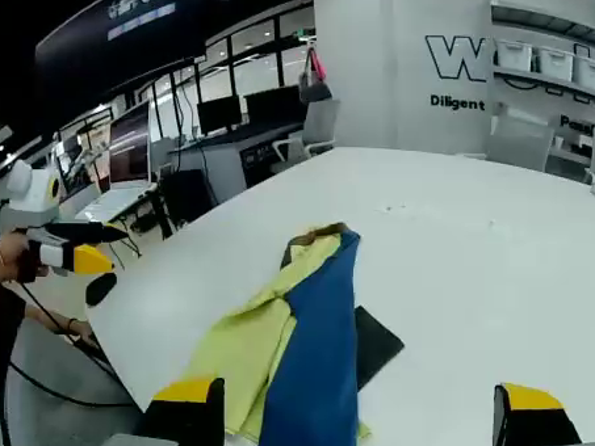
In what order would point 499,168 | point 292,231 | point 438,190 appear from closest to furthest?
1. point 292,231
2. point 438,190
3. point 499,168

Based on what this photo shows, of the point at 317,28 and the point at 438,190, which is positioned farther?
the point at 317,28

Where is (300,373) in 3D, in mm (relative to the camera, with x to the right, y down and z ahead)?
(-2, 147, 245)

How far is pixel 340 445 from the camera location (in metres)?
0.17

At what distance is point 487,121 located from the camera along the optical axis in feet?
5.28

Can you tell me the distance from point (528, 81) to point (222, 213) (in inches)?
103.50

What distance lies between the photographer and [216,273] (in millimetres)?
485

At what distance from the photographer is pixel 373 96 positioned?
2.49 metres

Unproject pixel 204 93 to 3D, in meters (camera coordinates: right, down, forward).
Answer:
(-1.774, -2.350, 4.460)

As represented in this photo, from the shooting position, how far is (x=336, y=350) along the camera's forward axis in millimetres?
264

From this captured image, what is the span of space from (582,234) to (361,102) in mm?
2533

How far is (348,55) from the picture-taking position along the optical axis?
2407 millimetres

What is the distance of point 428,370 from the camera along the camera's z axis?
0.24 m

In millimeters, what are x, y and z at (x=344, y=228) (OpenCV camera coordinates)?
(87, 11, 505)

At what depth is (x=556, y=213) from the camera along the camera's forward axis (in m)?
0.47

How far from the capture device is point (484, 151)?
215.6 centimetres

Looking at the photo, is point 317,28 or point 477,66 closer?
point 477,66

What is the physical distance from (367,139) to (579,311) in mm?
2719

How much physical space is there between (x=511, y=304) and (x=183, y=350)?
457mm

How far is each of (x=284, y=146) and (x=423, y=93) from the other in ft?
4.70

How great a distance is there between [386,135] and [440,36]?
3.990 feet

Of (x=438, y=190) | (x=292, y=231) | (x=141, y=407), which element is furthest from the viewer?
(x=438, y=190)

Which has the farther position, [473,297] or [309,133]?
[309,133]
